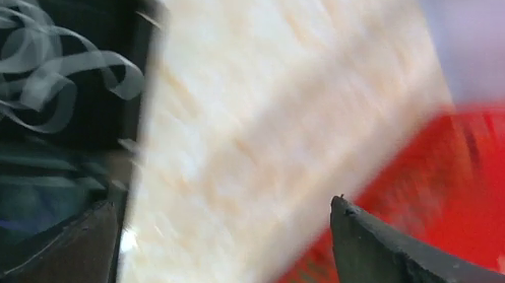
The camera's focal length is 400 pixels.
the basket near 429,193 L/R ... right
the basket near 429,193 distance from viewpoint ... 42.8 centimetres
